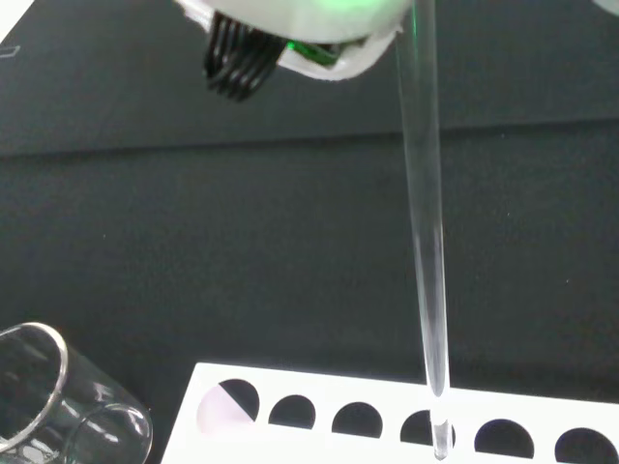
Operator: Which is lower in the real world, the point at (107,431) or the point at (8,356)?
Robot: The point at (107,431) is lower.
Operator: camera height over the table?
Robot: It's 331 millimeters up.
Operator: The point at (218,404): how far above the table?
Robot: It's 68 millimeters up.
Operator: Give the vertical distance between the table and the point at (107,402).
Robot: It's 51 millimeters up.
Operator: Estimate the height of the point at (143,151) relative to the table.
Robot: It's 0 millimeters up.
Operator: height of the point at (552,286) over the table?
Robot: Its height is 0 millimeters.
